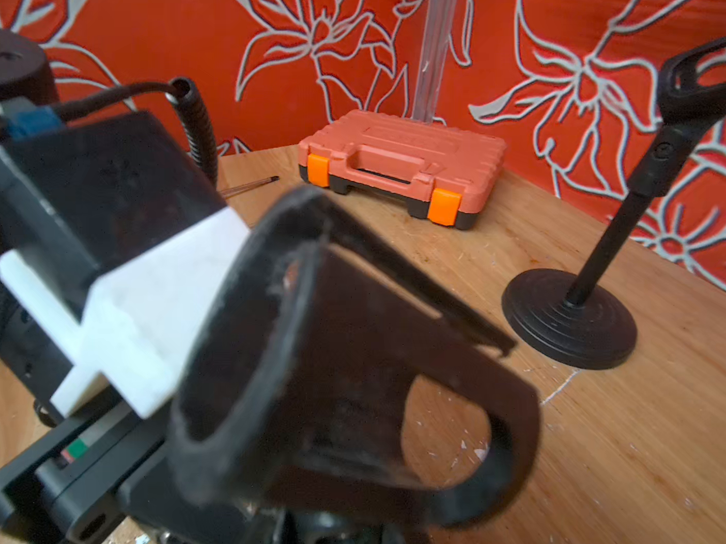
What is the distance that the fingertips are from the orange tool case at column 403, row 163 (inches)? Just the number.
17.3
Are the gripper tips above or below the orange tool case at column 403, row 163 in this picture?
below
